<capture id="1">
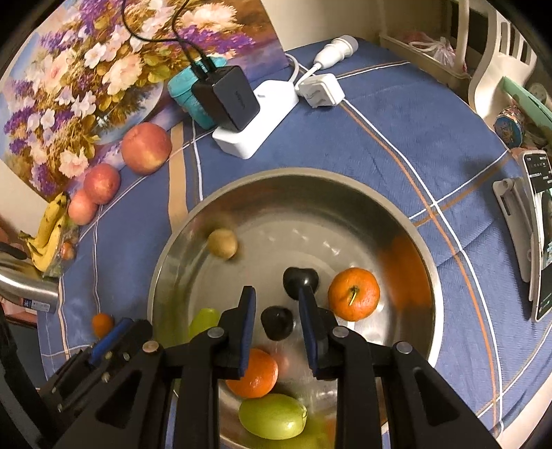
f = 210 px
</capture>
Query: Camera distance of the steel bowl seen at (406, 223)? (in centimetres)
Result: 12.4cm
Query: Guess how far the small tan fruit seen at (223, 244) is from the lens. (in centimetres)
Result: 17.6cm
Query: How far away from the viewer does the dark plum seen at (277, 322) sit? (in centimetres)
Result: 13.6cm
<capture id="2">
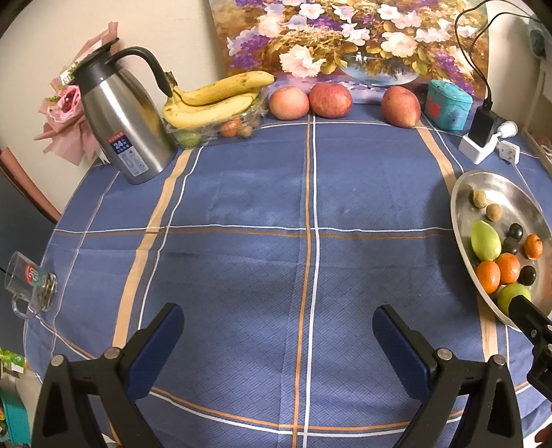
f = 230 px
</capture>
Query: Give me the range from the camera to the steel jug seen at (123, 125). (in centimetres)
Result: 28.5cm
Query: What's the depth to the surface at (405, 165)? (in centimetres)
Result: 28.2cm
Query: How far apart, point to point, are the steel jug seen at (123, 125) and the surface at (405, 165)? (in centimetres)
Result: 44.1cm
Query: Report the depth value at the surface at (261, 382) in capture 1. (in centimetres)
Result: 11.5cm
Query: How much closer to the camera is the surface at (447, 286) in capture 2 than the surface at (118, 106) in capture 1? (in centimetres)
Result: 5.8cm
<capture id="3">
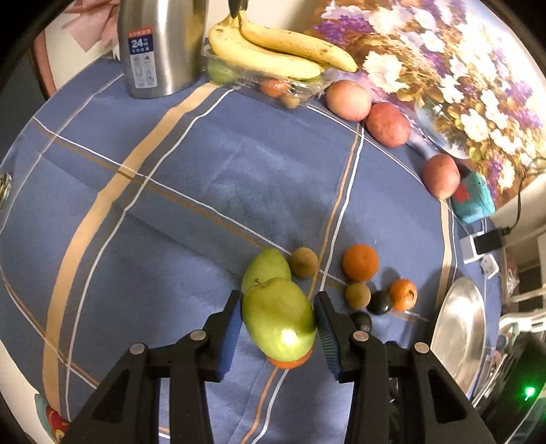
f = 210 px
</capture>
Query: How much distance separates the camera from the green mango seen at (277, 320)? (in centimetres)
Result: 9.7cm
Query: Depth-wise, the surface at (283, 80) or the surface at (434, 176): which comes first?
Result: the surface at (283, 80)
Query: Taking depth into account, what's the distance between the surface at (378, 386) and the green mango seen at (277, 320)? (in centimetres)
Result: 5.9cm
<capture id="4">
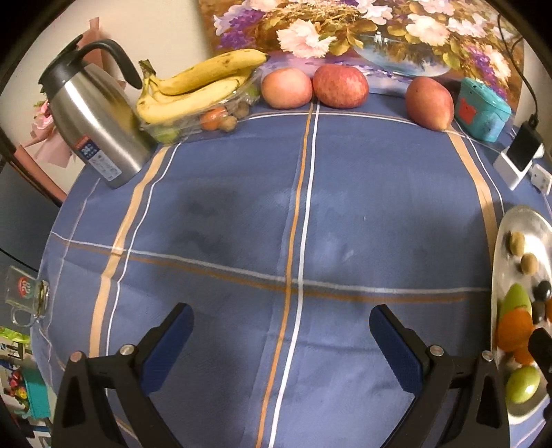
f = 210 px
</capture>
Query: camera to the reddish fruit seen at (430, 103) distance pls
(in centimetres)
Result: 16.9cm
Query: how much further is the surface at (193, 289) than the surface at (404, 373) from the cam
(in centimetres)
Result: 10.9cm
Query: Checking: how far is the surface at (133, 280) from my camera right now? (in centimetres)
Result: 18.9cm
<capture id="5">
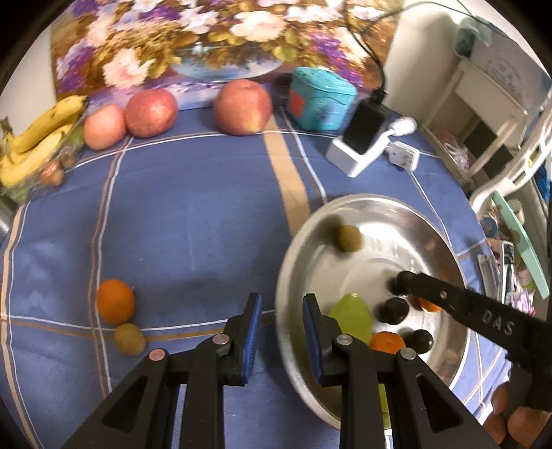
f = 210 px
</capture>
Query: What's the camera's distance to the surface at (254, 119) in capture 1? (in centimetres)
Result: 21.1cm
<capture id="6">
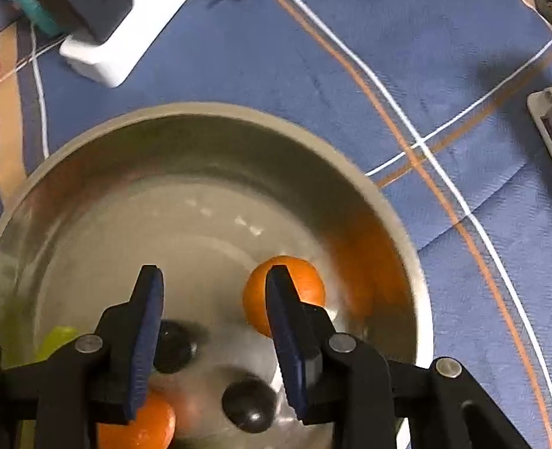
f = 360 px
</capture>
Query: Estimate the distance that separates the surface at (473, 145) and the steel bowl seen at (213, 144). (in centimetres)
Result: 14.8cm
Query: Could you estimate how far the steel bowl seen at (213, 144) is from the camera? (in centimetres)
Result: 17.8cm
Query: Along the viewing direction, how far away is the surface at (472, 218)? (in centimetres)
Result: 17.6cm
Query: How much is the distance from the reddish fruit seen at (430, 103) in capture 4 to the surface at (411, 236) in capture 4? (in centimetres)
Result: 18.4cm
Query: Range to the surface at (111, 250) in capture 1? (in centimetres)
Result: 24.7cm
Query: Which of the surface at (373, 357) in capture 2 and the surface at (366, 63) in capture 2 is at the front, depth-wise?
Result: the surface at (373, 357) in capture 2
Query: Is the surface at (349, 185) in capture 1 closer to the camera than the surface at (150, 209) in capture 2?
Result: yep
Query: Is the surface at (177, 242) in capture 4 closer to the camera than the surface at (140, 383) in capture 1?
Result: nope
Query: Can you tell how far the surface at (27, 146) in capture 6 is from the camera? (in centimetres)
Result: 20.1cm
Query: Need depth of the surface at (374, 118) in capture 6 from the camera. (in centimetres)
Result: 19.3cm
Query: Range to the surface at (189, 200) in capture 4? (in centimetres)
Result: 21.6cm
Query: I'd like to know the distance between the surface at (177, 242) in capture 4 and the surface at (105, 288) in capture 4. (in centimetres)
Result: 12.9cm
